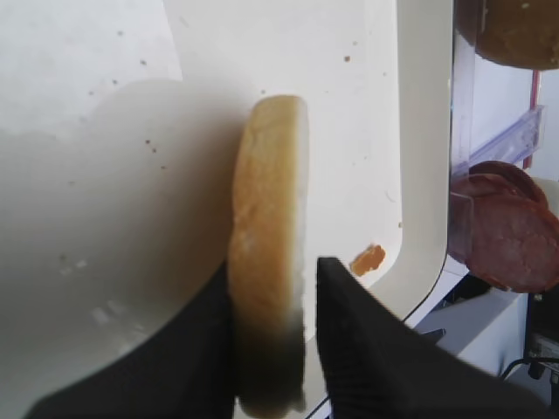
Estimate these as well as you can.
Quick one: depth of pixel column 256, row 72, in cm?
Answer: 15.6 centimetres
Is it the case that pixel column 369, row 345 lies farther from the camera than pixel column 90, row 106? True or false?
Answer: False
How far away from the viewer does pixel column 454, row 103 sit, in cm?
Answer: 21.1 centimetres
